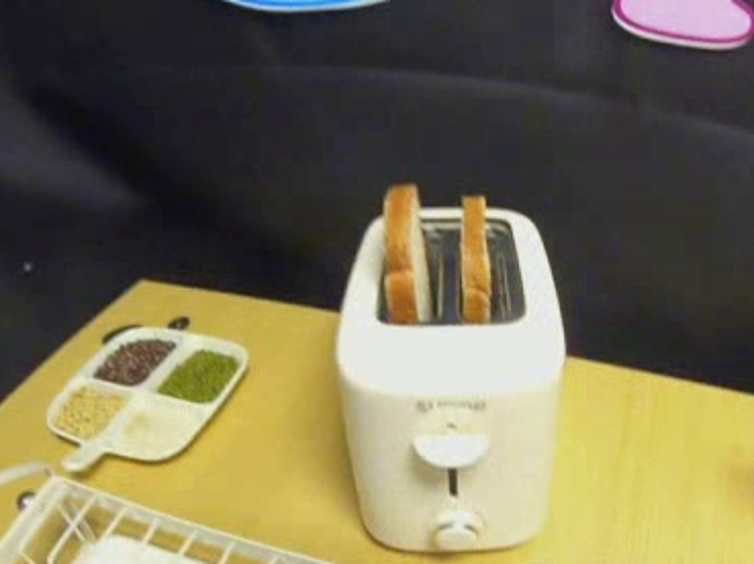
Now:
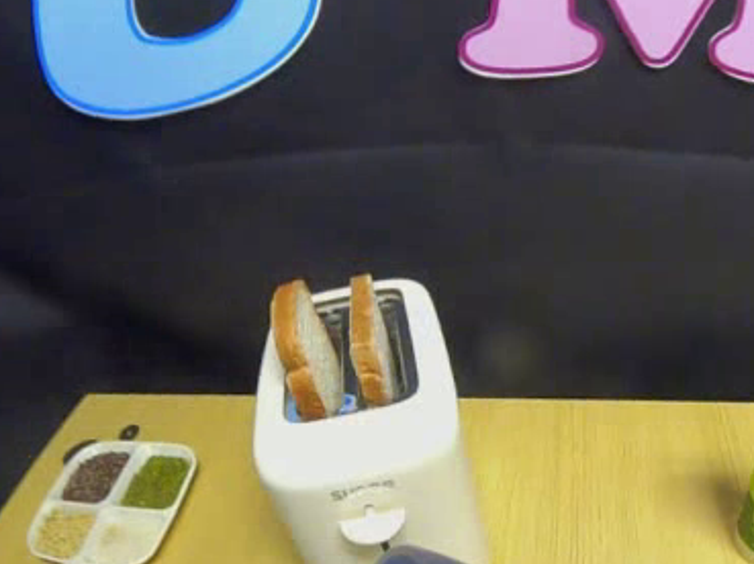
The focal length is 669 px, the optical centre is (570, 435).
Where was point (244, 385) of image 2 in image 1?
[318, 292]
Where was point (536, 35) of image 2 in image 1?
[693, 4]
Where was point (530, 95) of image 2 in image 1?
[673, 62]
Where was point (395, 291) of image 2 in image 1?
[503, 222]
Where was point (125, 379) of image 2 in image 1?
[186, 271]
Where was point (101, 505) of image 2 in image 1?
[135, 390]
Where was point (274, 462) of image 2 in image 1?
[355, 361]
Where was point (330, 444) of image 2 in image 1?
[419, 353]
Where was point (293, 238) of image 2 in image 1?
[400, 156]
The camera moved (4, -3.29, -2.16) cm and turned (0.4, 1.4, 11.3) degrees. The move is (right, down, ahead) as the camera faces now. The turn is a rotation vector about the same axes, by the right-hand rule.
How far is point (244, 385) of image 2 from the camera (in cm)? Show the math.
In image 1: (318, 292)
Lens distortion: too large to triangulate
Estimated depth ≈ 69.2 cm
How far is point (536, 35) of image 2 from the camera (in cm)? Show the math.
In image 1: (693, 4)
Lens distortion: too large to triangulate
Estimated depth ≈ 44.6 cm
